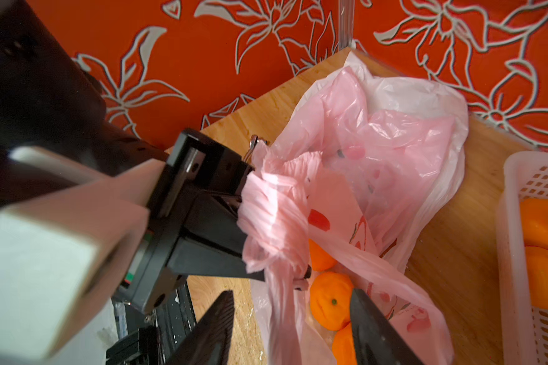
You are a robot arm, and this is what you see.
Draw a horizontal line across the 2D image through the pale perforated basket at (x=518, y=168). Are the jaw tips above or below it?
Below.
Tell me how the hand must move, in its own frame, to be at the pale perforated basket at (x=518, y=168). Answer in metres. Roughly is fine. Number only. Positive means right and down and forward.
0.34, 0.04, 0.23
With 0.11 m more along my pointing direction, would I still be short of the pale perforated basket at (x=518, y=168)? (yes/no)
Yes.
